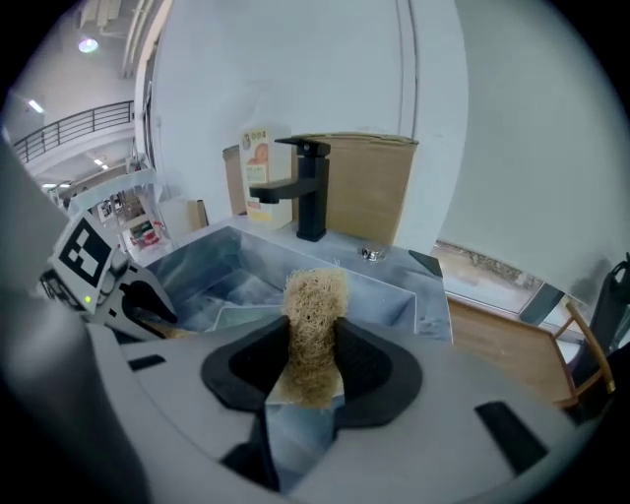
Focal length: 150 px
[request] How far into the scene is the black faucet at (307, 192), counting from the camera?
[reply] approximately 0.206 metres
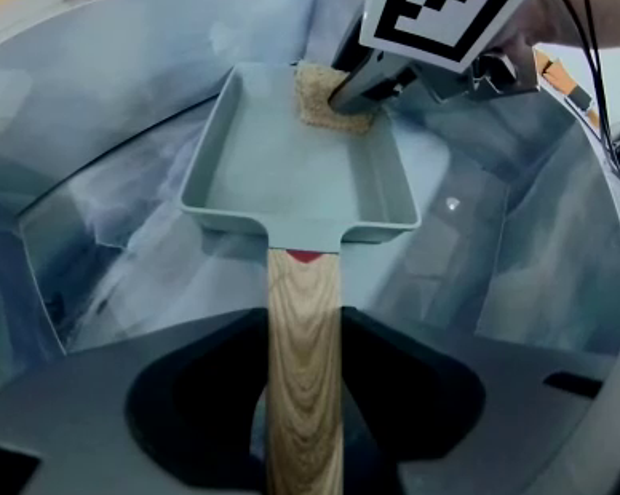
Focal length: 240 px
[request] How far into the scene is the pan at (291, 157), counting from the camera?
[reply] approximately 0.209 metres
